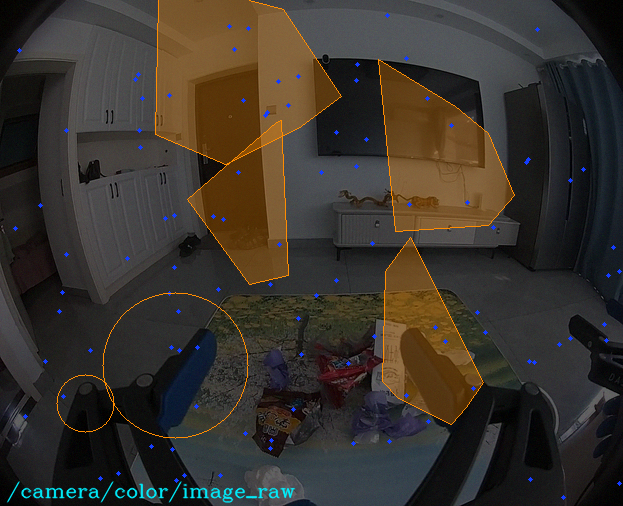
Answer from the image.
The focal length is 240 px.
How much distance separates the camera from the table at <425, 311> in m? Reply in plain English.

The z-distance from the camera to the table at <425, 311> is 0.49 m.

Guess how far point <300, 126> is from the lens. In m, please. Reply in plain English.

Point <300, 126> appears at a camera distance of 1.79 m.

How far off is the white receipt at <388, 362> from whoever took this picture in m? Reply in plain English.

The scene depth at the white receipt at <388, 362> is 0.31 m.

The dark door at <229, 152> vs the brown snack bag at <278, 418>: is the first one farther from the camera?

yes

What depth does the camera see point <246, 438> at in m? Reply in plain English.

The range from the camera to point <246, 438> is 0.25 m.

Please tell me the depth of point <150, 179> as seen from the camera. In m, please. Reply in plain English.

The camera is separated from point <150, 179> by 1.88 m.

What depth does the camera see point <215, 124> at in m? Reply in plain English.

From the lens, point <215, 124> is about 2.36 m away.

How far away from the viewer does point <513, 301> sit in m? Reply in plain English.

The camera sees point <513, 301> at a depth of 1.18 m.

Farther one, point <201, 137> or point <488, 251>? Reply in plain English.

Of point <201, 137> and point <488, 251>, the more remote from the camera is point <201, 137>.

